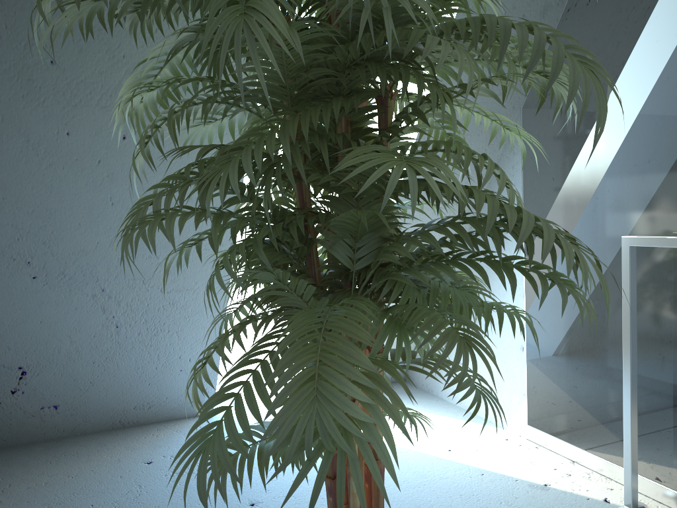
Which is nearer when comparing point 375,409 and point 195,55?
point 375,409

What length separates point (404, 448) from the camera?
2.40m

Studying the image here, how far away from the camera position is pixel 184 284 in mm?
2338

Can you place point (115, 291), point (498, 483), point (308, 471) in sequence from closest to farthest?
point (308, 471)
point (498, 483)
point (115, 291)

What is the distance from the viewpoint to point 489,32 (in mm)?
811

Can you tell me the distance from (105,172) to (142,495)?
1134 mm

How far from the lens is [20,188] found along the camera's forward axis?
1850mm

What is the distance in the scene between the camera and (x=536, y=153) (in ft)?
7.54

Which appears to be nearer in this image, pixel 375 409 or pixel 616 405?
pixel 375 409

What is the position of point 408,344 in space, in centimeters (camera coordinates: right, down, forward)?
(11, 15, 96)

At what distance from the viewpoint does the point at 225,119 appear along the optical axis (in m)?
1.33

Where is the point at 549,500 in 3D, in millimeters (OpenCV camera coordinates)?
(693, 808, 1924)

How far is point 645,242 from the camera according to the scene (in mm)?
1731

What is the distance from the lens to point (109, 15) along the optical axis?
0.94 metres

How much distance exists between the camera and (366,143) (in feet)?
3.77

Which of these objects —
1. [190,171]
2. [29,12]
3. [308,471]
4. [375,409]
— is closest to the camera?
[308,471]

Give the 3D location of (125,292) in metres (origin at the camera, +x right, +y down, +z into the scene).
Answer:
(-0.82, 0.15, 2.26)

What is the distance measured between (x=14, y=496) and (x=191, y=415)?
2.93 ft

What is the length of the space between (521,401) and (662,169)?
3.68ft

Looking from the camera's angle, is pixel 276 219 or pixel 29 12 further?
pixel 29 12

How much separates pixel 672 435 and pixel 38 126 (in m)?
2.16

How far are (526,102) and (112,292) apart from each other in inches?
70.1

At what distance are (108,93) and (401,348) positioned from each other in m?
1.30
